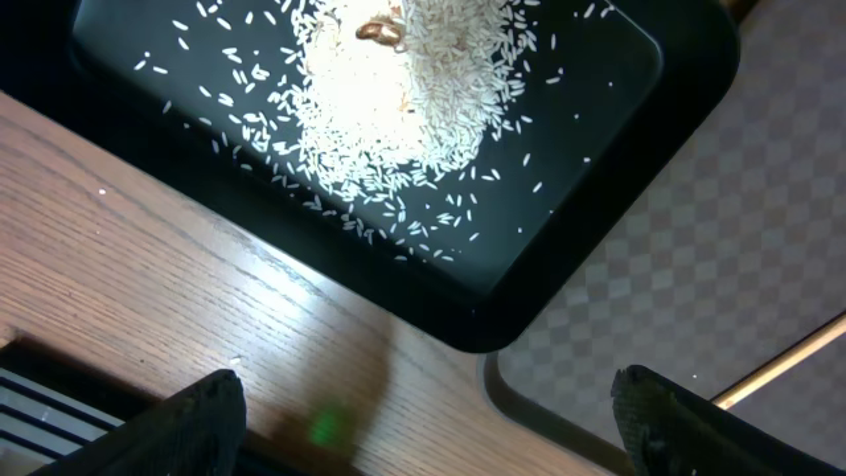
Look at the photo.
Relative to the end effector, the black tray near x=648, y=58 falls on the right.
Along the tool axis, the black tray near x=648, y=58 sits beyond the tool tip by 0.154 m.
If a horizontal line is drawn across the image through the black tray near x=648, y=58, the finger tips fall below it.
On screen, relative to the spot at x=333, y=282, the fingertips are lower.
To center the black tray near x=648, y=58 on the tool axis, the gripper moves 0.108 m right and 0.060 m up.
